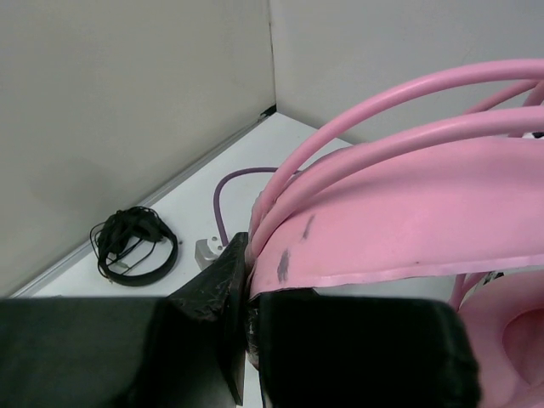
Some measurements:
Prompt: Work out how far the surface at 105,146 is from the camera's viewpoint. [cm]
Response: That's 70.5 centimeters.

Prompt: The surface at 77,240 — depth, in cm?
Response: The surface at 77,240 sits about 76.9 centimeters away.

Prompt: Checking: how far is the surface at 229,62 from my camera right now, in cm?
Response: 85.2 centimeters.

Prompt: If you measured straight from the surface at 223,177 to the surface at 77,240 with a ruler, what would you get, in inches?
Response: Roughly 14.9 inches in a straight line.

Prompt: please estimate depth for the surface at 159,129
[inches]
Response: About 31.1 inches.

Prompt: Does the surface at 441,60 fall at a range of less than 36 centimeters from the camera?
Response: no

